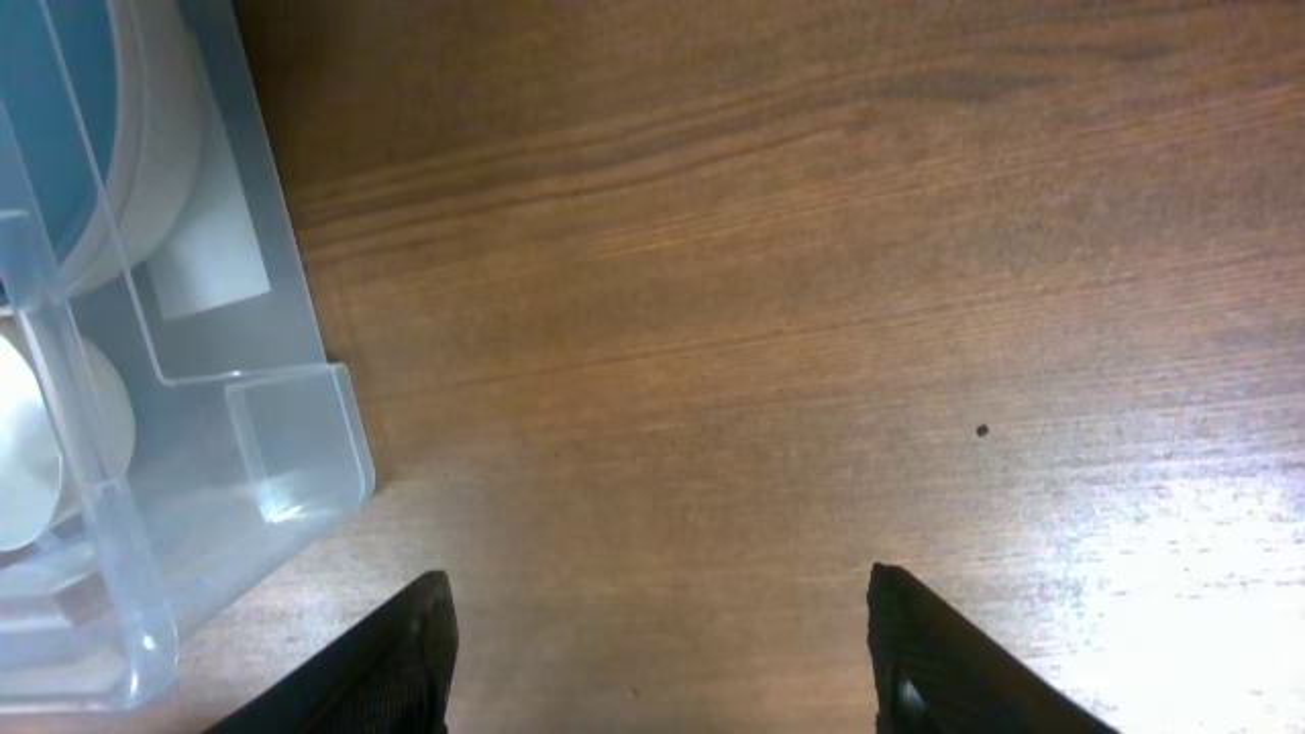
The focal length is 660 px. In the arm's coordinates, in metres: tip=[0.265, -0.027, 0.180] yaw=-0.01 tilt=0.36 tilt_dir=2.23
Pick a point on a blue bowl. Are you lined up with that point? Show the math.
Blue bowl: pixel (43, 115)
Going straight down, the gripper lands at: (751, 383)
Offset right in the image ≈ -0.260 m
Offset up in the image ≈ 0.103 m
Image right, in the arm's axes = (cos(yaw), sin(yaw)) = (cos(-0.01), sin(-0.01)) = (1.000, -0.010)
Image up, in the arm's axes = (-sin(yaw), cos(yaw)) = (0.010, 1.000)
Move = offset right × image right + offset up × image up = -0.260 × (1.000, -0.010) + 0.103 × (0.010, 1.000) = (-0.259, 0.106) m
Target = tip + move = (0.265, -0.027) + (-0.259, 0.106) = (0.006, 0.079) m
Length of the move = √((-0.259)² + 0.106²) = 0.280 m
Lined up (within 0.02 m)? 0.280 ≥ 0.02, so no
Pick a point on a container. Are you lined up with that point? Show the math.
Container: pixel (274, 449)
Going straight down, the gripper lands at: (751, 383)
Offset right in the image ≈ -0.234 m
Offset up in the image ≈ -0.043 m
Image right, in the arm's axes = (cos(yaw), sin(yaw)) = (cos(-0.01), sin(-0.01)) = (1.000, -0.010)
Image up, in the arm's axes = (-sin(yaw), cos(yaw)) = (0.010, 1.000)
Move = offset right × image right + offset up × image up = -0.234 × (1.000, -0.010) + (-0.043) × (0.010, 1.000) = (-0.234, -0.041) m
Target = tip + move = (0.265, -0.027) + (-0.234, -0.041) = (0.031, -0.068) m
Length of the move = √((-0.234)² + (-0.041)²) = 0.238 m
Lined up (within 0.02 m)? 0.238 ≥ 0.02, so no
